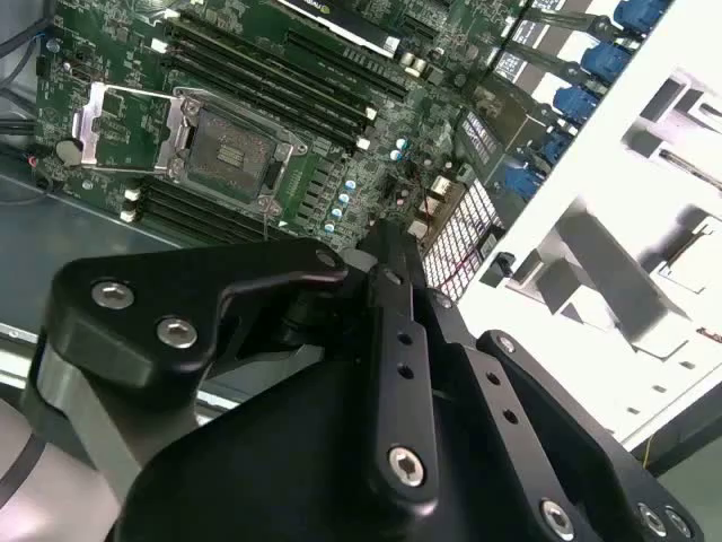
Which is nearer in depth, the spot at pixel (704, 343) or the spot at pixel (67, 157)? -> The spot at pixel (67, 157)
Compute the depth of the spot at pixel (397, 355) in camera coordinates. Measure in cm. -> 8.6 cm
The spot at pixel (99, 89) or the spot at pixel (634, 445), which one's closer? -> The spot at pixel (99, 89)
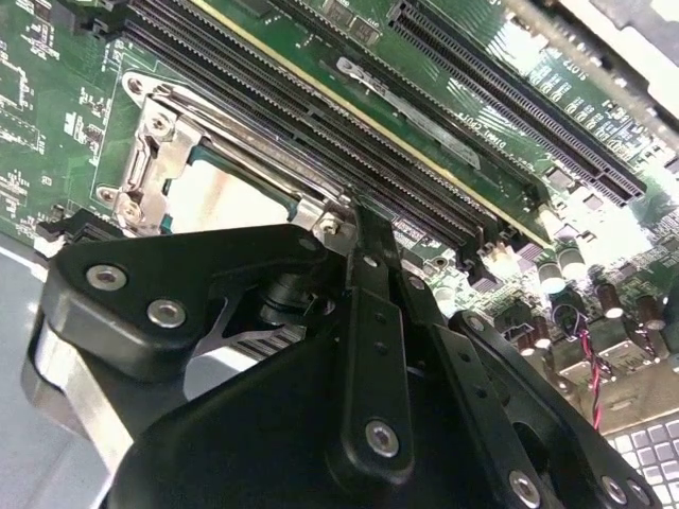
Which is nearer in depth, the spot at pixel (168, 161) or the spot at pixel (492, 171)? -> The spot at pixel (492, 171)
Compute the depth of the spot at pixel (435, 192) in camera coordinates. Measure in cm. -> 14.4 cm
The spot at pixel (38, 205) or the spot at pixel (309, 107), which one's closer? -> The spot at pixel (309, 107)
